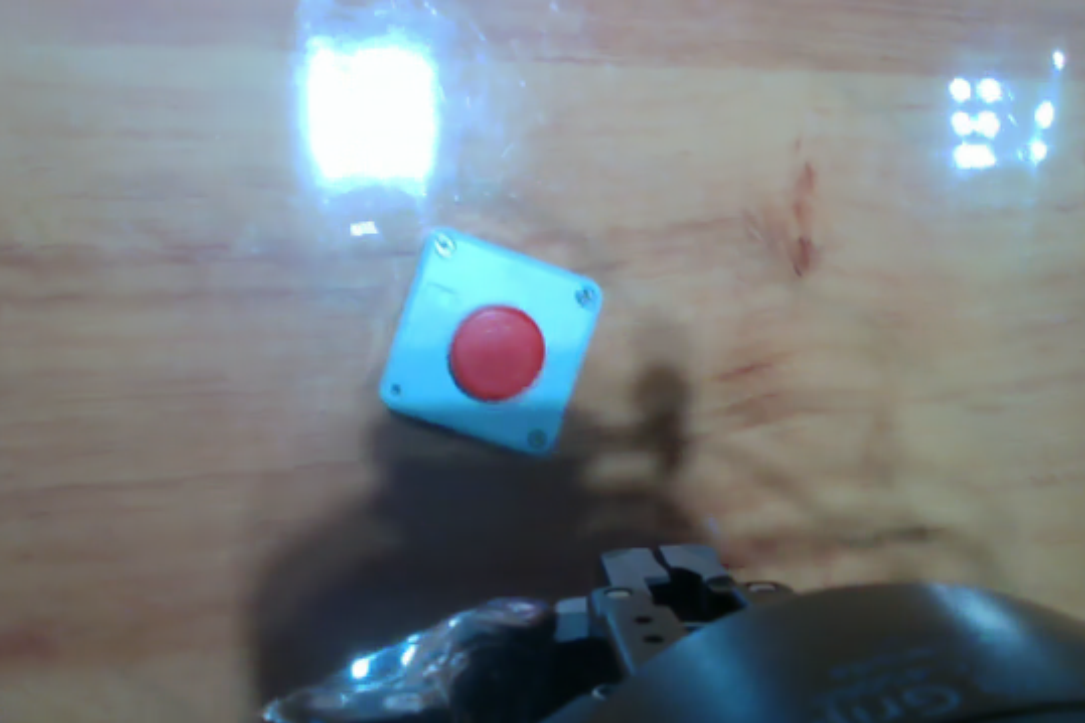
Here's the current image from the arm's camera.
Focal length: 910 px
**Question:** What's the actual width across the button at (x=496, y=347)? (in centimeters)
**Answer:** about 3.5 cm

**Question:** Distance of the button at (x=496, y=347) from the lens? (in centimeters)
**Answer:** about 33.1 cm

